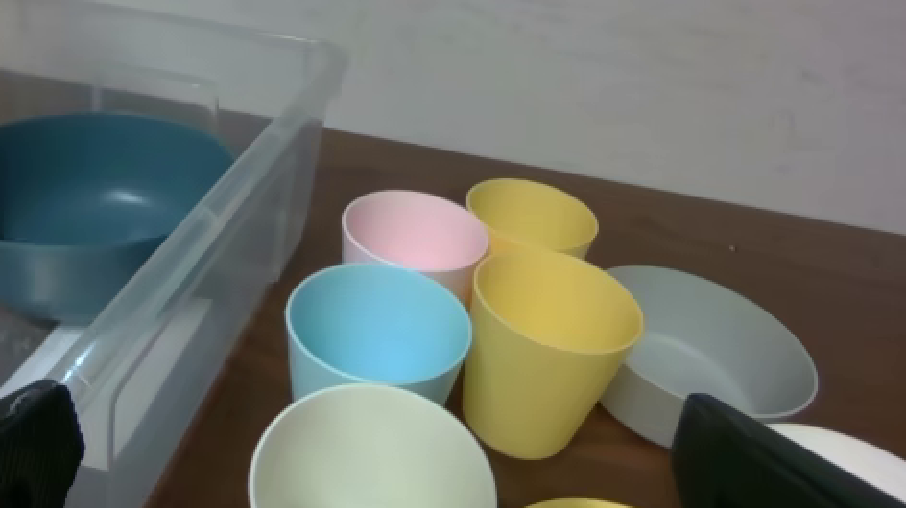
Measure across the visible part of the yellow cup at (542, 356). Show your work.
True span ≈ 6.8 cm
Endpoints: (471, 308), (600, 395)
Apparent span = √((600 - 471)² + (395 - 308)²) = 156 px
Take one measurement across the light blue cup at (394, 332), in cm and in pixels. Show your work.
True span ≈ 7.7 cm
Endpoints: (287, 328), (472, 336)
Apparent span = √((472 - 287)² + (336 - 328)²) = 185 px
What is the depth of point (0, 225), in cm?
36.2
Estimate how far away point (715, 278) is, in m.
0.47
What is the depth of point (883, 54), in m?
0.51
